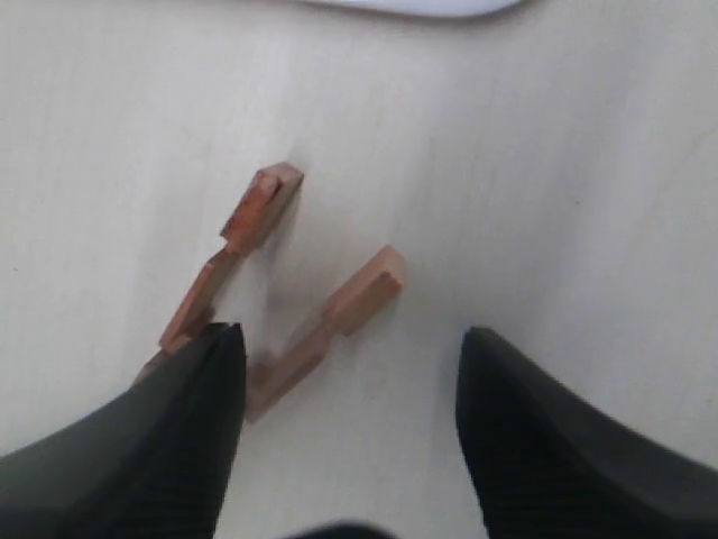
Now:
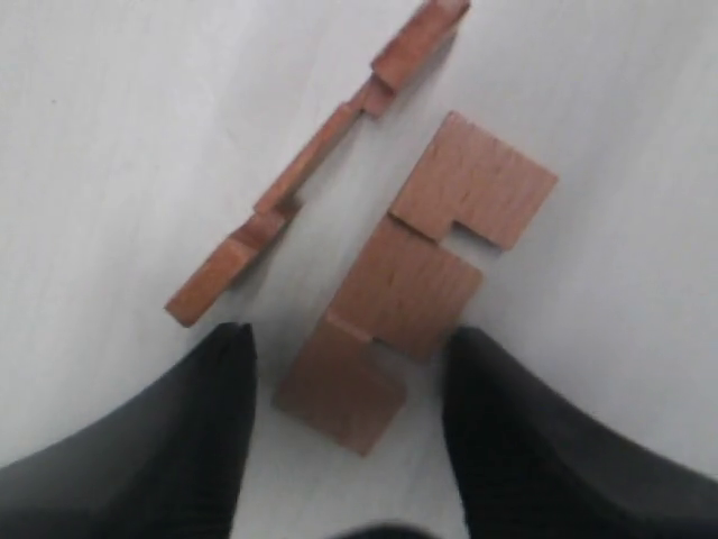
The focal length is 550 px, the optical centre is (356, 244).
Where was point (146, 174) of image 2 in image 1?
[92, 313]
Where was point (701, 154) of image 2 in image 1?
[501, 242]
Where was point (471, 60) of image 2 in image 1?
[316, 198]
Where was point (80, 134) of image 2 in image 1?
[39, 291]
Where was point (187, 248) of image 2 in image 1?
[132, 364]
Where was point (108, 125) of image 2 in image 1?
[58, 281]
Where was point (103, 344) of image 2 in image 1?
hidden
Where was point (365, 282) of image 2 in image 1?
[269, 373]
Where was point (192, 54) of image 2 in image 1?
[111, 222]
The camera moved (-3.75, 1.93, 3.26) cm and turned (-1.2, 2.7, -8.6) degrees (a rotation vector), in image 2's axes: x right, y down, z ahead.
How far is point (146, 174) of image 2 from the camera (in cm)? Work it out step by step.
Match in image 1: (92, 313)
Lens distortion: small
Without the rotation = (92, 313) rotated by (1.2, -2.7, 8.6) degrees = (53, 260)
Parallax in x = 53 - 146 = -93 px
Pixels from centre = 53 - 356 = -303 px
Depth = (focal length * move right - pixels from centre * move ahead) / parallax = (550 * (-3.75) - (-303) * 3.26) / (-93) = (-2062.5 - (-987.78)) / (-93) = -1074.72 / (-93) = 11.6 cm
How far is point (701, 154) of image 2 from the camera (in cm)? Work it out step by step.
Match in image 1: (501, 242)
Lens distortion: small
Without the rotation = (501, 242) rotated by (1.2, -2.7, 8.6) degrees = (473, 250)
Parallax in x = 473 - 701 = -228 px
Pixels from centre = 473 - 356 = 117 px
Depth = (focal length * move right - pixels from centre * move ahead) / parallax = (550 * (-3.75) - 117 * 3.26) / (-228) = (-2062.5 - 381.42) / (-228) = -2443.92 / (-228) = 10.7 cm
